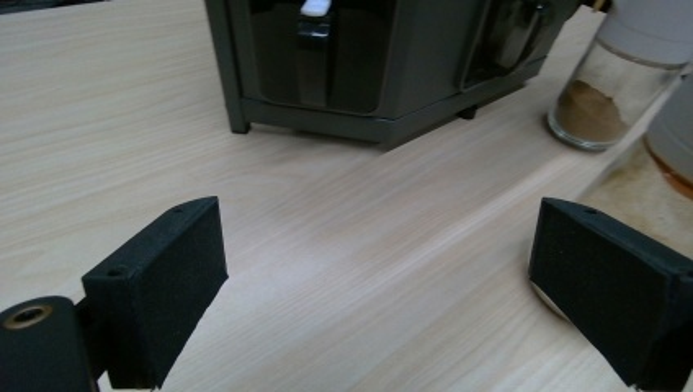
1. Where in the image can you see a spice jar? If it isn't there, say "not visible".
(607, 90)
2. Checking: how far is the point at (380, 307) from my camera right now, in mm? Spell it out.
one hundred seventy-eight millimetres
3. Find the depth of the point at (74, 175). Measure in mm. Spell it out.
two hundred eighteen millimetres
